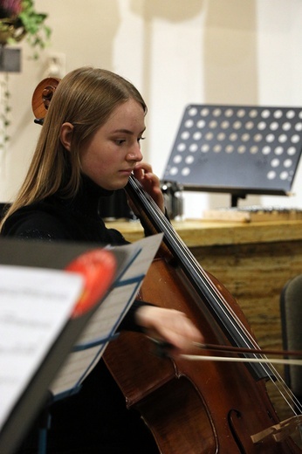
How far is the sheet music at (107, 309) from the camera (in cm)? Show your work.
Edges: (135, 241), (65, 397)
Actual size ≈ 25.2 cm
Size in the image = sqrt((135 - 65)^2 + (397 - 241)^2) = 171 px
Focal length ≈ 1440 px
Distance = focal length * actual size / size in the image = 1440 * 25.2 / 171 = 212.2 cm
